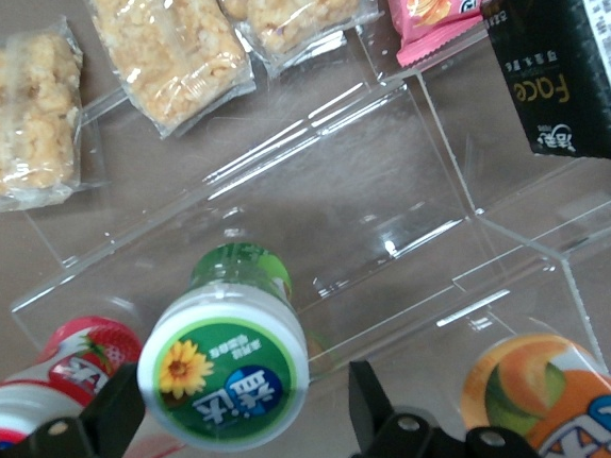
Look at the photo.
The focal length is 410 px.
* **the black packet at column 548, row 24 in-plane TCP correction:** right by 107mm, up by 127mm
* **forward reach from fingertips to the black packet:** 6mm
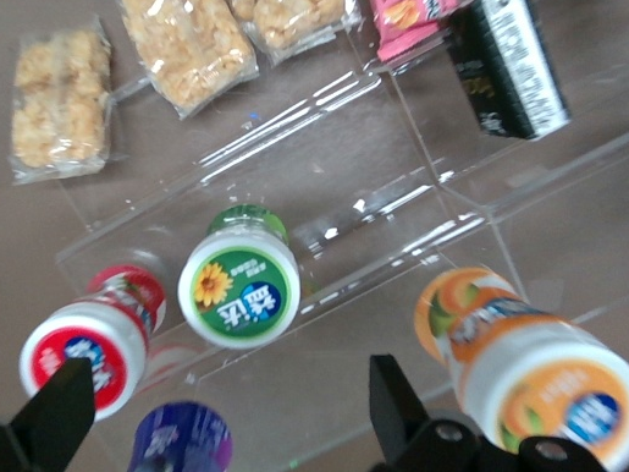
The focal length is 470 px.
* **the blue-lidded canister in-plane TCP correction:** left by 27mm, down by 65mm
* **forward reach from fingertips to the blue-lidded canister:** 43mm
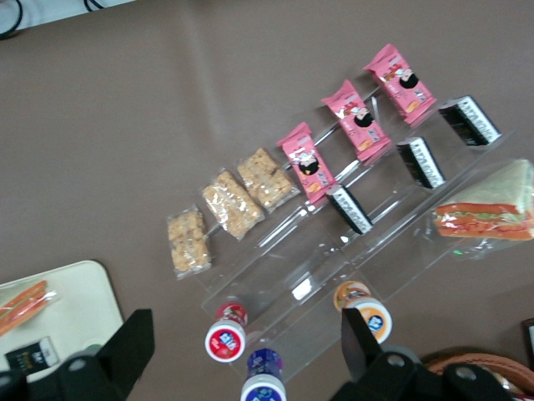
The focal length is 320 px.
* **the sandwich in-plane TCP correction:** right by 257mm, up by 19mm
* **forward reach from fingertips to the blue-lidded canister:** 204mm
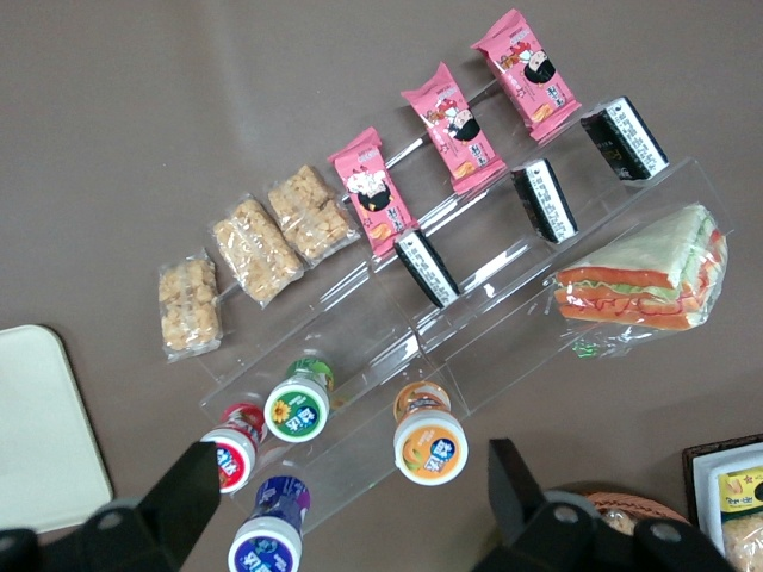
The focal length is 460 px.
* **the blue-lidded canister in-plane TCP correction:** left by 84mm, down by 170mm
* **forward reach from fingertips to the sandwich:** 153mm
